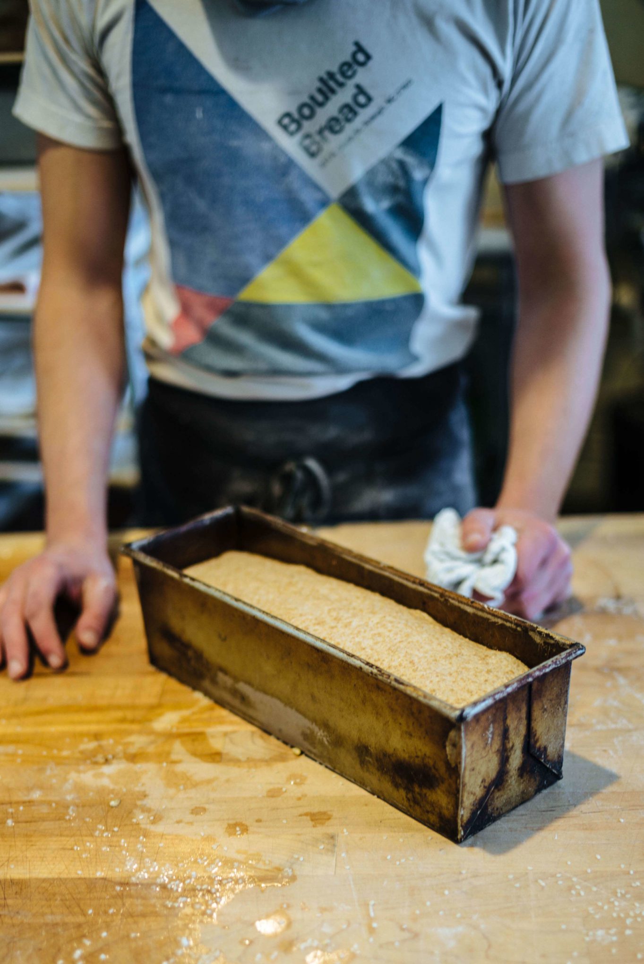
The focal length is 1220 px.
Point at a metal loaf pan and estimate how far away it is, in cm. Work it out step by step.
Position in the image: (351, 687)
Edges: (127, 552), (559, 772)
Span in the image = sqrt((559 - 127)^2 + (772 - 552)^2) = 485 px
True span: about 34.5 cm
Distance = focal length * true span / span in the image = 1220 * 34.5 / 485 = 86.8 cm
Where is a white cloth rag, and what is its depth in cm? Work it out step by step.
Position in the image: (470, 564)
Edges: (429, 541), (512, 579)
Span in the image = sqrt((512 - 429)^2 + (579 - 541)^2) = 91 px
True span: about 7.4 cm
Distance = focal length * true span / span in the image = 1220 * 7.4 / 91 = 99.2 cm
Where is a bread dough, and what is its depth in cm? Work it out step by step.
Position in the image: (364, 625)
Edges: (200, 562), (506, 681)
Span in the image = sqrt((506 - 200)^2 + (681 - 562)^2) = 328 px
True span: about 24.6 cm
Distance = focal length * true span / span in the image = 1220 * 24.6 / 328 = 91.5 cm
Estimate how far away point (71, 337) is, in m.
1.175
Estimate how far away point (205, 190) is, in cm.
110.9
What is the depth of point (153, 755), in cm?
91.8
